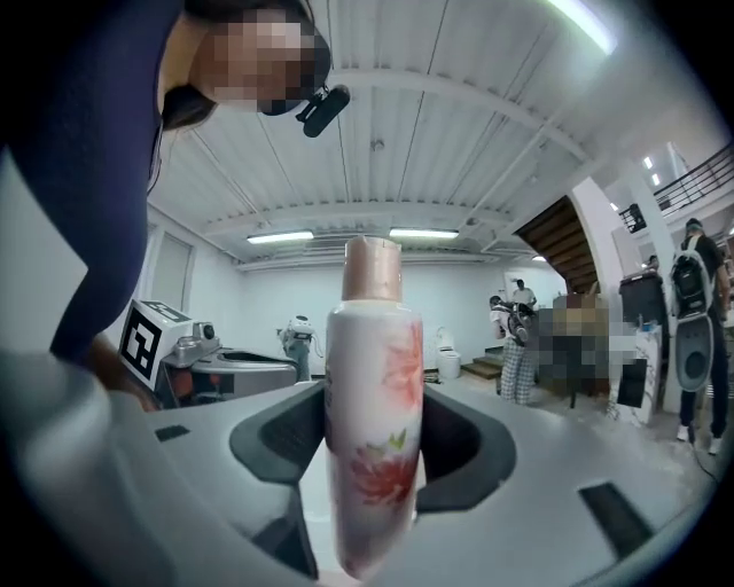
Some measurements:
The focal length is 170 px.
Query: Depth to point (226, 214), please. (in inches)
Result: Around 86.4 inches
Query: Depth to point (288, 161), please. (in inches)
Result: Around 61.8 inches
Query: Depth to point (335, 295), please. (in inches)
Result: Around 150.2 inches
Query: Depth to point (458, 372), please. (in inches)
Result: Around 124.7 inches
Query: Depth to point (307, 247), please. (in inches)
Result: Around 126.4 inches
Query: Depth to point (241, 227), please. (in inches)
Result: Around 91.0 inches
